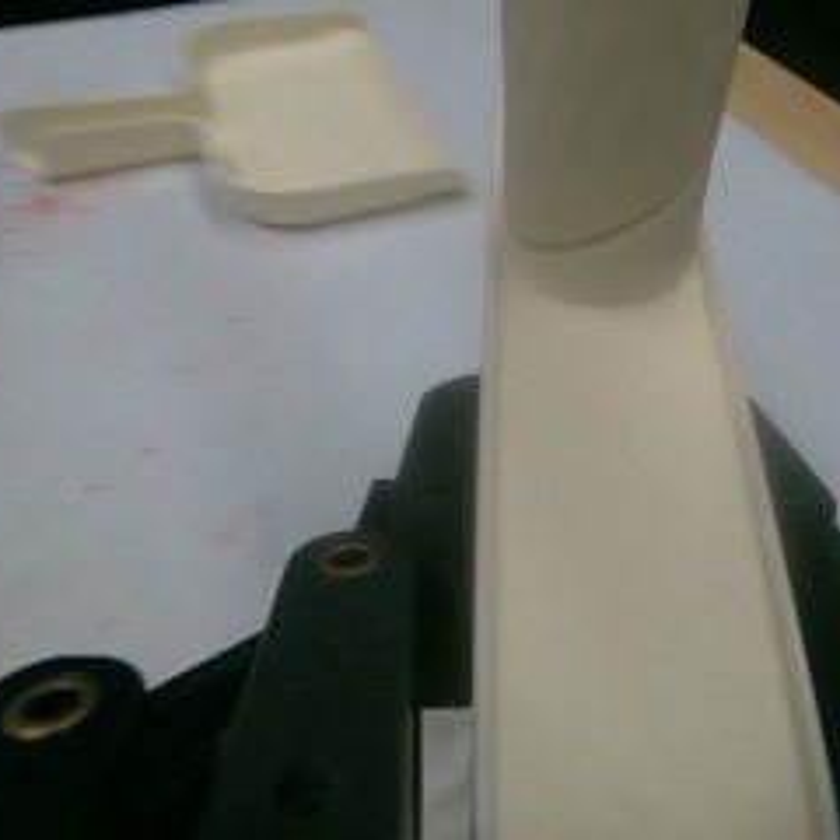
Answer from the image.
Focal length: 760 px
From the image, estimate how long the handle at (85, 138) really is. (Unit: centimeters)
8.0
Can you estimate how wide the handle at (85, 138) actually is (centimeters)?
3.2
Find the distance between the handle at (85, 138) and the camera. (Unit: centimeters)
32.4
